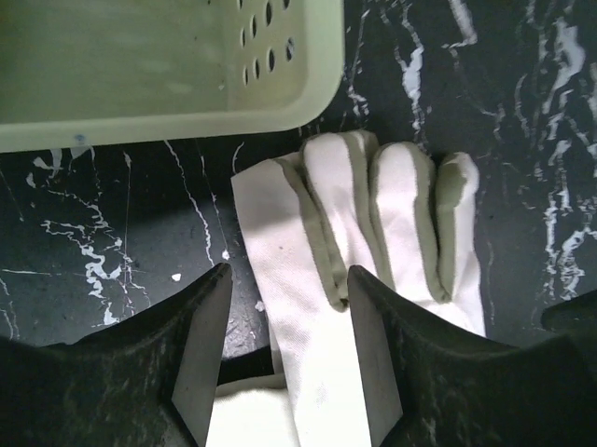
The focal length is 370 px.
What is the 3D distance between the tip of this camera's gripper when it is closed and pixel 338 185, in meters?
0.052

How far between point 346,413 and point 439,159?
0.523 ft

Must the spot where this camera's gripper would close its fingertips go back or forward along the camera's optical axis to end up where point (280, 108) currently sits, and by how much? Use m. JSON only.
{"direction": "back", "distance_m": 0.048}

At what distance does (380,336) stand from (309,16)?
0.089m

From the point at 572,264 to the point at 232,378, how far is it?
0.277 m

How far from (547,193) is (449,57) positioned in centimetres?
13.0

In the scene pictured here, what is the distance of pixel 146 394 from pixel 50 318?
5.25 inches

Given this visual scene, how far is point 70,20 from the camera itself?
0.467 feet

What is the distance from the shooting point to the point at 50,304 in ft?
0.547

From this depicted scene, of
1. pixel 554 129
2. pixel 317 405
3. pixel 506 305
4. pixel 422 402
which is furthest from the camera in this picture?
pixel 506 305

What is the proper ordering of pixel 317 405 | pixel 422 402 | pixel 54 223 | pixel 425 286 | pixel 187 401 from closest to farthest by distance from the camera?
pixel 422 402 < pixel 187 401 < pixel 54 223 < pixel 317 405 < pixel 425 286

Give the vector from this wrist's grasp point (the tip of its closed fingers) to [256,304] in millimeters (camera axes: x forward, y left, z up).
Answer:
(53, 18, -25)

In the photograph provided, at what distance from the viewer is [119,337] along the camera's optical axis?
2.92 inches

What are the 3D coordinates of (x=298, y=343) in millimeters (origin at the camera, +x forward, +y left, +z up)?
(178, -3, -57)

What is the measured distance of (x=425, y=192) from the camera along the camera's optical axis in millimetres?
196

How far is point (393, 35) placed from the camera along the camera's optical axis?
19.7cm

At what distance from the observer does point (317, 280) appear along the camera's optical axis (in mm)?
179

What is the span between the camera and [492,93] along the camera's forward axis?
0.227 meters

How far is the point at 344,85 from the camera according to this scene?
0.634 feet

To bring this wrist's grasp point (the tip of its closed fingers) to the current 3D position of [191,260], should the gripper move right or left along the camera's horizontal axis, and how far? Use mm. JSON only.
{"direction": "left", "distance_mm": 50}

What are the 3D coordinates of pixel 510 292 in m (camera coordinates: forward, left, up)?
(0.271, -0.164, -0.050)

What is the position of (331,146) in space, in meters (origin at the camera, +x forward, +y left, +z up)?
(0.171, -0.019, 0.037)

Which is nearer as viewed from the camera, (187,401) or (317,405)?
(187,401)

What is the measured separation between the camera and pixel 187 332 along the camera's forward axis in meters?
0.090

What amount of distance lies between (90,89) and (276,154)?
0.087 metres

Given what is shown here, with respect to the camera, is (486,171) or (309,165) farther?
(486,171)

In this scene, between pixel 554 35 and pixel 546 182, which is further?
pixel 546 182
